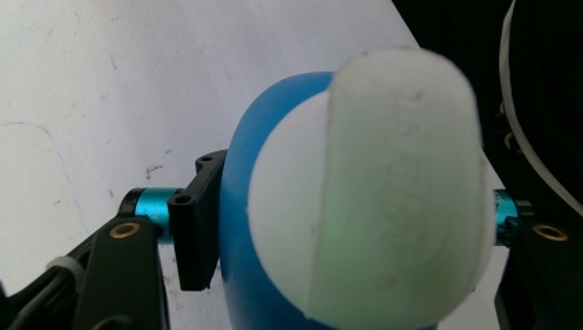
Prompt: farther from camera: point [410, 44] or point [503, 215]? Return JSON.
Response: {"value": "point [410, 44]"}

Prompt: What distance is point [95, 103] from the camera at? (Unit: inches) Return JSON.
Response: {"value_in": 9.2}

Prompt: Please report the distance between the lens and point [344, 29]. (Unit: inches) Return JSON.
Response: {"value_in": 9.9}

